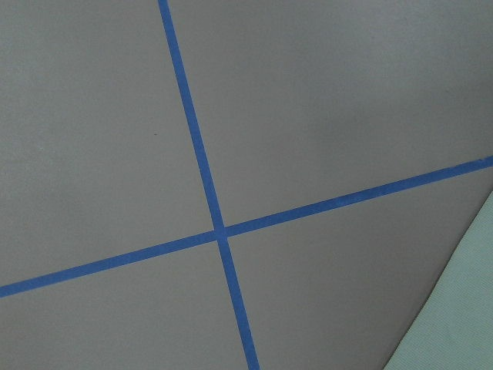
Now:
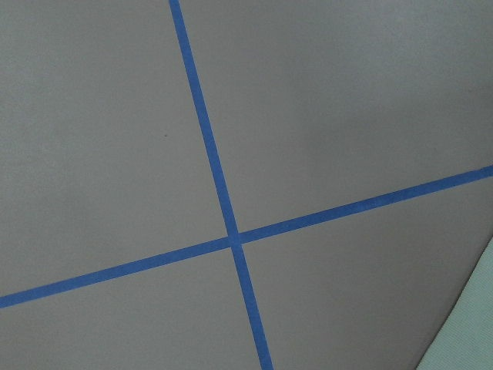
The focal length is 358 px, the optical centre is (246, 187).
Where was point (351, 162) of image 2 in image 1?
[332, 159]
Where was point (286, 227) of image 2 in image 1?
[270, 221]
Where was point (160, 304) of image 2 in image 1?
[149, 294]
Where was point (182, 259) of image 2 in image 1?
[170, 252]
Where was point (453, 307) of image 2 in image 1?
[428, 297]
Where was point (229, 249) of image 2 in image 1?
[216, 242]
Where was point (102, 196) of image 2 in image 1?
[94, 192]
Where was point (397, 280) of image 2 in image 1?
[375, 271]
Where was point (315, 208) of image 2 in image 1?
[297, 203]
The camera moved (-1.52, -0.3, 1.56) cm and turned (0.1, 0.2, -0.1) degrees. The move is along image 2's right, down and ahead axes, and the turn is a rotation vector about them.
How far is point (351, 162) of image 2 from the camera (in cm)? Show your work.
In image 1: (332, 159)
Lens distortion: small
With the camera's turn undone = (332, 159) rotated by (-0.1, -0.2, 0.1) degrees = (331, 160)
Disparity in x = 331 - 351 = -20 px
Pixels from centre = 331 - 246 = 85 px
Depth = (focal length * move right - pixels from centre * move ahead) / disparity = (358 * (-1.52) - 85 * 1.56) / (-20) = (-544.16 - 132.6) / (-20) = -676.76 / (-20) = 33.8 cm
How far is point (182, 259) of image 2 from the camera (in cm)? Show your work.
In image 1: (170, 252)
Lens distortion: small
With the camera's turn undone = (170, 252) rotated by (-0.1, -0.2, 0.1) degrees = (169, 253)
Disparity in x = 169 - 182 = -13 px
Pixels from centre = 169 - 246 = -77 px
Depth = (focal length * move right - pixels from centre * move ahead) / disparity = (358 * (-1.52) - (-77) * 1.56) / (-13) = (-544.16 - (-120.12)) / (-13) = -424.04 / (-13) = 32.6 cm
